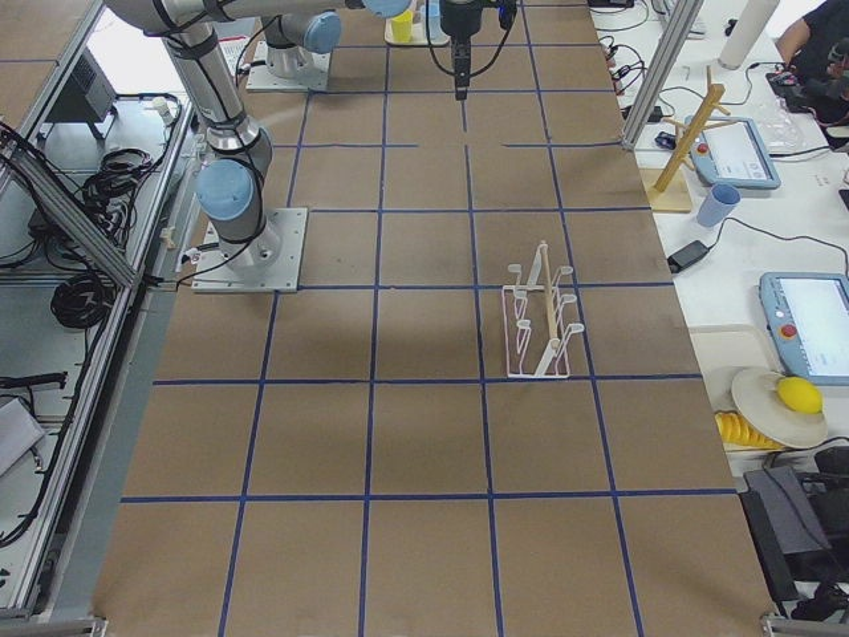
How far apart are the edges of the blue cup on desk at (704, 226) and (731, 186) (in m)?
0.122
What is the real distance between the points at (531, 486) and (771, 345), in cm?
71.5
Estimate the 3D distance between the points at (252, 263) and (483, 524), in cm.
78.2
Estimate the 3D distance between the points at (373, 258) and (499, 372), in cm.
42.4
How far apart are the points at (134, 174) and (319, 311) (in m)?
1.680
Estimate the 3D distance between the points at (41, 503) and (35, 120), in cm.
120.1
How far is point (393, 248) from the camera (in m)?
1.238
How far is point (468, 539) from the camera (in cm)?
90.8
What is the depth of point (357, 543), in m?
0.906
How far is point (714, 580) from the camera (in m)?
0.871
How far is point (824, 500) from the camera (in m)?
0.915
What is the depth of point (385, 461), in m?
0.978
